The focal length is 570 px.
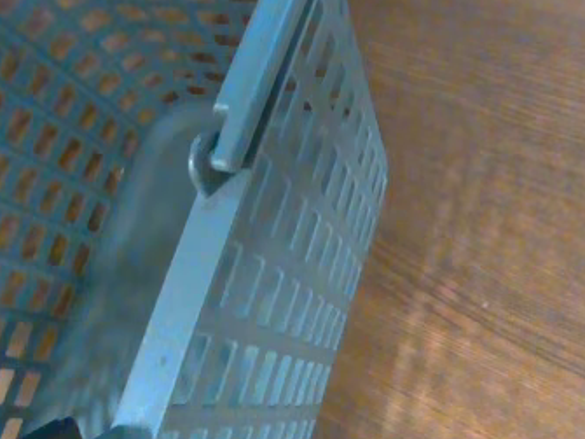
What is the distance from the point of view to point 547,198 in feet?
1.342

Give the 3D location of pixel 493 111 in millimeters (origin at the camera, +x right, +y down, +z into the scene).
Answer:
(165, -89, 451)

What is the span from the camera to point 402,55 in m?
0.503

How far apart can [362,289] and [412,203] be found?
0.262 ft

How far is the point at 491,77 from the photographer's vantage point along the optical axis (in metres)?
0.462

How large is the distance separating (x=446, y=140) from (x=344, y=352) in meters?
0.190

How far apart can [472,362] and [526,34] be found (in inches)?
10.95

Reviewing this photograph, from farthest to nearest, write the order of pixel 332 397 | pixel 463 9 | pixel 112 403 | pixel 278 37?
pixel 463 9 → pixel 112 403 → pixel 332 397 → pixel 278 37

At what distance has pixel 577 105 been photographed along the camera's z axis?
1.392ft

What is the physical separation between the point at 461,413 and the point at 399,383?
0.050m

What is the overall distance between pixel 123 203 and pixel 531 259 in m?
0.336

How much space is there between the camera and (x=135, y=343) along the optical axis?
18.25 inches

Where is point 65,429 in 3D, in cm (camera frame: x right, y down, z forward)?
(-3.6, 3.3, 9.4)

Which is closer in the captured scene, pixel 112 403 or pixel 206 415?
pixel 206 415

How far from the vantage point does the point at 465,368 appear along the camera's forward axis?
0.391 metres

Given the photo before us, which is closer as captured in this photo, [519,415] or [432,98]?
[519,415]

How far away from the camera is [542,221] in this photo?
405 millimetres

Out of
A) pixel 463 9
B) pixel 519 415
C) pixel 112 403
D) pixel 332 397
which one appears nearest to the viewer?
pixel 519 415

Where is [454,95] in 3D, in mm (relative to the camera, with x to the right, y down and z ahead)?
(137, -105, 469)

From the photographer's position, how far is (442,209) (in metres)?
0.439

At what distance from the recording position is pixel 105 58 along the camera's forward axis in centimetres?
44.4

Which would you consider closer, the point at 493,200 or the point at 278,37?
the point at 278,37

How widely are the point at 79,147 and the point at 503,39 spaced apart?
1.159 feet
